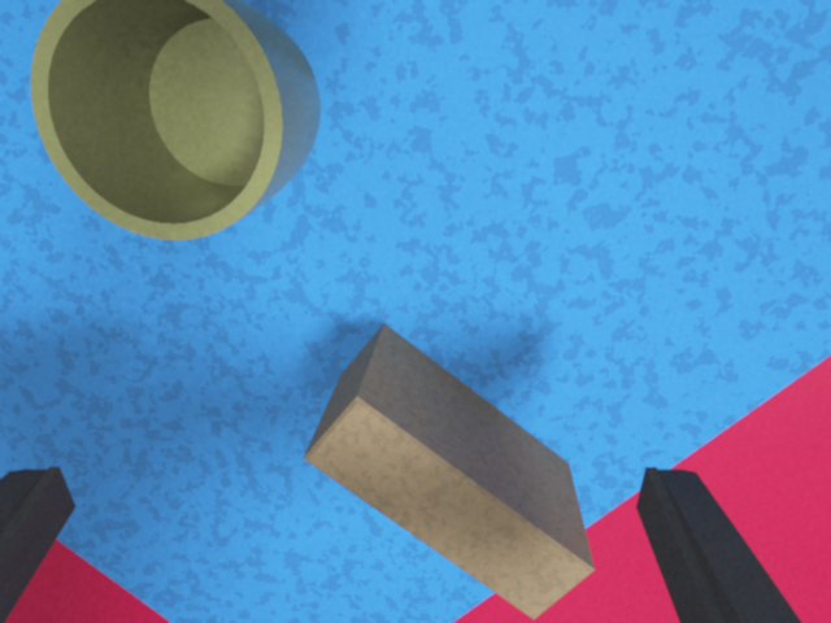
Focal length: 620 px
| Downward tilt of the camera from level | 69° |
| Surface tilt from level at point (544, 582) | 0° |
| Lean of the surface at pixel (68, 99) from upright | 0° |
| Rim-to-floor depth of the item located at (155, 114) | 34 millimeters |
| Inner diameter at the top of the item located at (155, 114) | 39 millimeters |
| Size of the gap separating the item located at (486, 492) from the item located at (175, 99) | 41 millimeters |
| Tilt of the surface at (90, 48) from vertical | 1° |
